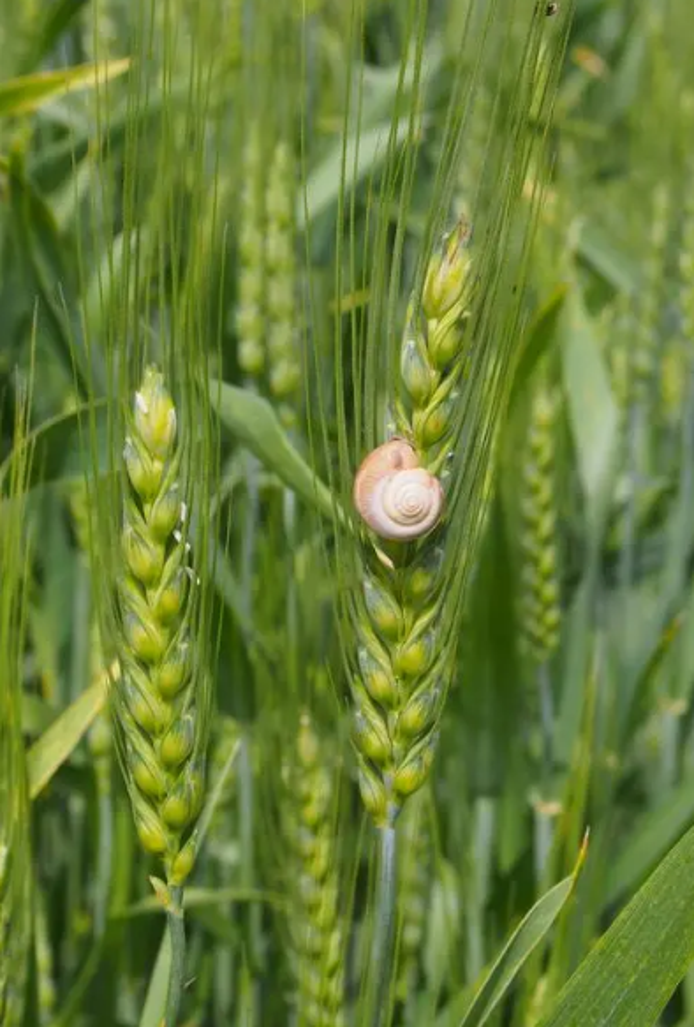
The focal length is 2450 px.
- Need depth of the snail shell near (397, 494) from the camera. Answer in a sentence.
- It's roughly 0.371 m from the lens.
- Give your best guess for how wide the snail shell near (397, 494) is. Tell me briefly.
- Something like 0.015 m.
